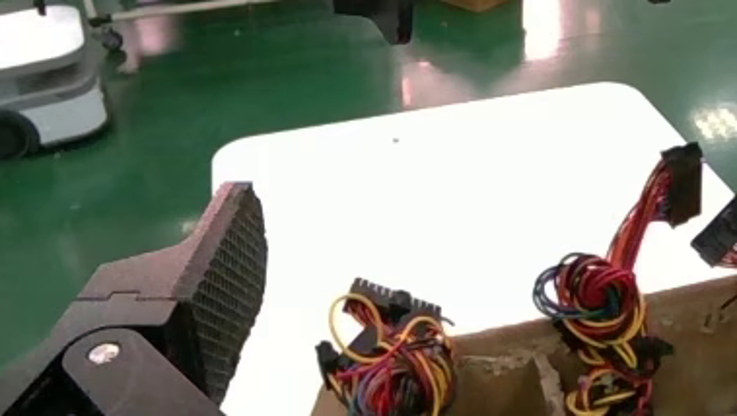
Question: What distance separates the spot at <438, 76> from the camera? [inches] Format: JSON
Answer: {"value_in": 94.0}

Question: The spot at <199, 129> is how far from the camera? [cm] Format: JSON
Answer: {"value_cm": 226.9}

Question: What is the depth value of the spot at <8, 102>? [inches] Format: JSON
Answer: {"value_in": 84.8}

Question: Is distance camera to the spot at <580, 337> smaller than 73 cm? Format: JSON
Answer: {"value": true}

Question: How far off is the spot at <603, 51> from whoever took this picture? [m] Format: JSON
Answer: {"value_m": 2.410}

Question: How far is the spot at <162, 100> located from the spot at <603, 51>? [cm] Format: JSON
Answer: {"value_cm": 126.2}

